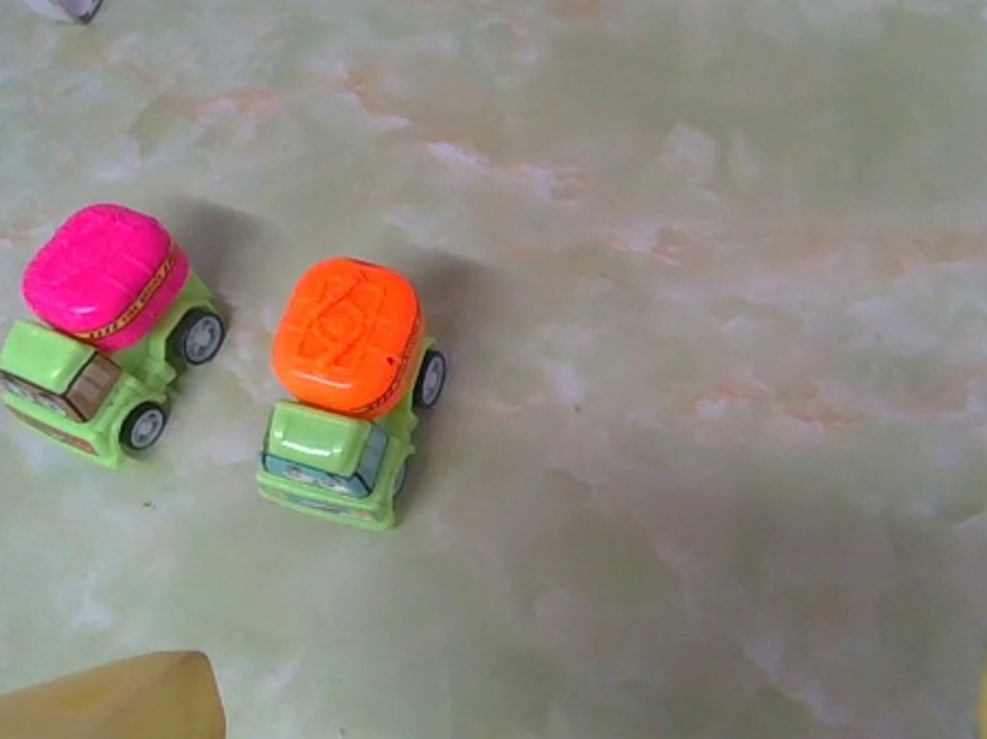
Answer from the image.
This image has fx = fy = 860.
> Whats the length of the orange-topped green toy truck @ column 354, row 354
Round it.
5 cm.
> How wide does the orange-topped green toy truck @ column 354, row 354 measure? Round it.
3 cm.
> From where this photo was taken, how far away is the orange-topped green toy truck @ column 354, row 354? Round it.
16 cm.
